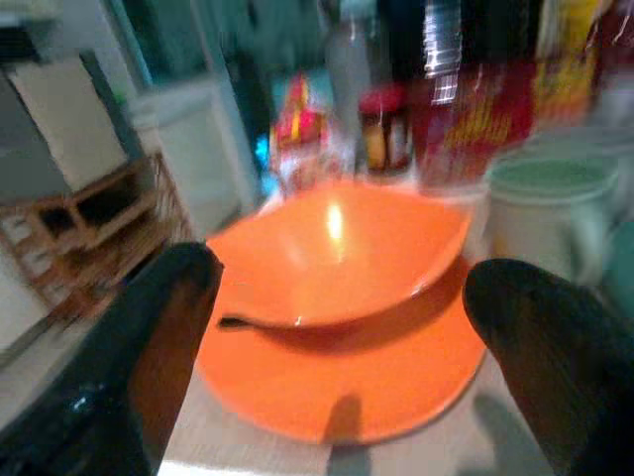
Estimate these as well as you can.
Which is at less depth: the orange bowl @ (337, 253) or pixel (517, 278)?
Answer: pixel (517, 278)
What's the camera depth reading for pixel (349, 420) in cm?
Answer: about 21.1 centimeters
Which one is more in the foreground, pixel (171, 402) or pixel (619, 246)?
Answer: pixel (171, 402)
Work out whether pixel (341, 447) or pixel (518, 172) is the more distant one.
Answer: pixel (518, 172)
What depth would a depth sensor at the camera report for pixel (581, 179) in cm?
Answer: about 25.5 centimeters
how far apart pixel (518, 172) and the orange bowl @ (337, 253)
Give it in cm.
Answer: about 15.2 centimeters
